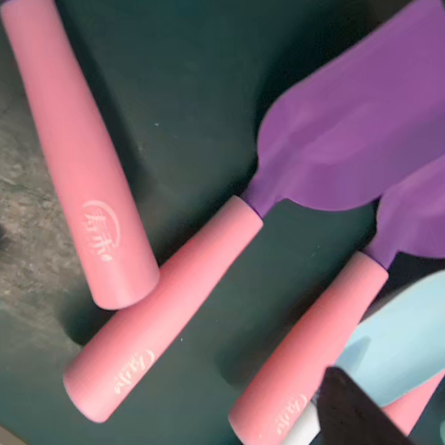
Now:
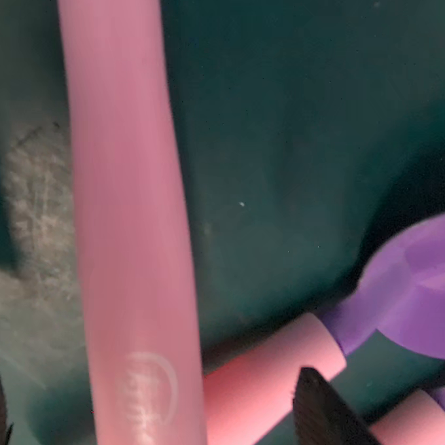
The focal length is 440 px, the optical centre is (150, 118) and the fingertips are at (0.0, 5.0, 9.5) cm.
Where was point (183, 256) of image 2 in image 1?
[102, 138]
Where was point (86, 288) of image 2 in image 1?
[55, 183]
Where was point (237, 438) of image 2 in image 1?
[195, 283]
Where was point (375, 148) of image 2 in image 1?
[235, 67]
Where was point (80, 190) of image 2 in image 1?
[37, 121]
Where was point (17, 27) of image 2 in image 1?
out of view
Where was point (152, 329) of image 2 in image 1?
[93, 187]
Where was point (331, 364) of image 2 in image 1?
[252, 225]
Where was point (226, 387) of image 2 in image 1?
[182, 258]
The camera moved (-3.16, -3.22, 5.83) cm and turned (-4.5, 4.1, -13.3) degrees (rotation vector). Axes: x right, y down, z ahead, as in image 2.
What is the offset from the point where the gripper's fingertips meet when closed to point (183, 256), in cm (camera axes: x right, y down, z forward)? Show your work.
Same point in image 1: (102, 138)
Lens distortion: small
Without the rotation = (102, 138) rotated by (4.5, -4.1, 13.3) degrees = (71, 88)
Disparity in y = 88 - 256 = -168 px
Pixels from centre = 88 - 118 = -30 px
Depth = (focal length * move down - pixels from centre * move ahead) / disparity = (440 * (-3.22) - (-30) * 5.83) / (-168) = (-1416.8 - (-174.9)) / (-168) = -1241.9 / (-168) = 7.4 cm
Right of the camera = (x - centre x) * depth / focal length = (183 - 150) * 7.4 / 440 = 0.6 cm
Down from the camera = (y - centre y) * depth / focal length = (256 - 118) * 7.4 / 440 = 2.3 cm
Offset = (right, down, depth) - fingertips = (0.6, 2.3, 7.4) - (0.0, 5.0, 9.5) = (0.6, -2.7, -2.1) cm
Between the fingers? no
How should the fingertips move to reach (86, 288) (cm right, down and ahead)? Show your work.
Same point in image 1: (55, 183)
Lens distortion: small
Without the rotation = (55, 183) rotated by (4.5, -4.1, 13.3) degrees = (14, 122)
Disparity in y = 122 - 288 = -166 px
Pixels from centre = 122 - 118 = 4 px
Depth = (focal length * move down - pixels from centre * move ahead) / disparity = (440 * (-3.22) - 4 * 5.83) / (-166) = (-1416.8 - 23.32) / (-166) = -1440.12 / (-166) = 8.7 cm
Right of the camera: about -1.3 cm
Down from the camera: about 3.1 cm
Offset = (right, down, depth) - fingertips = (-1.3, 3.1, 8.7) - (0.0, 5.0, 9.5) = (-1.3, -1.9, -0.8) cm
Between the fingers? no
